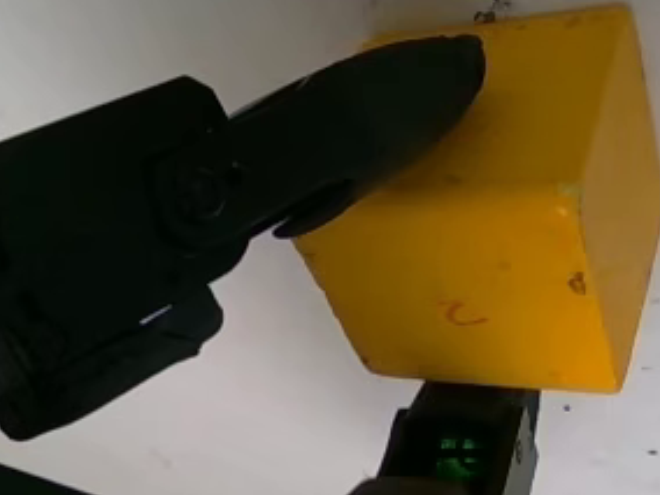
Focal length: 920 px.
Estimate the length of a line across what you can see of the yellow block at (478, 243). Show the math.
Physical size: about 6.0 cm
Edge pixels: (467, 381), (497, 24)
Apparent size = sqrt((497 - 467)^2 + (381 - 24)^2) = 358 px
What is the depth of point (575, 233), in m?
0.13
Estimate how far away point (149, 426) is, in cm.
40.1
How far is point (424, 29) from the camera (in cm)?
16.4
